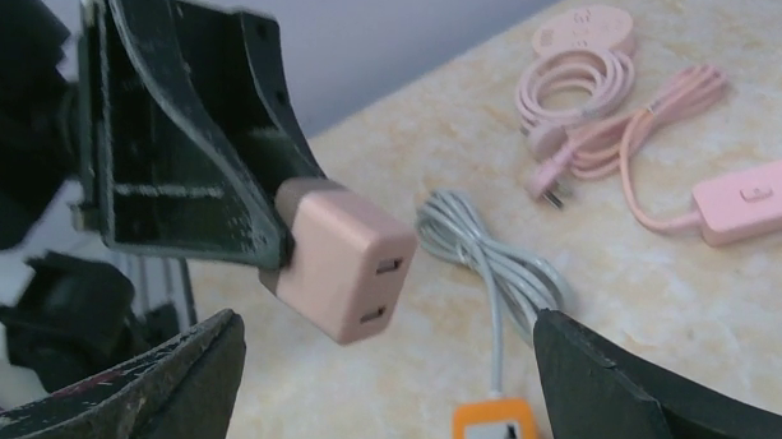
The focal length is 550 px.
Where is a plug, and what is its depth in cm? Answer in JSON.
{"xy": [338, 282], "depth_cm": 16.9}
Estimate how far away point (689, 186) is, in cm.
45.0
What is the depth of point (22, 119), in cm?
25.8
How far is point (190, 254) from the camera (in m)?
0.197
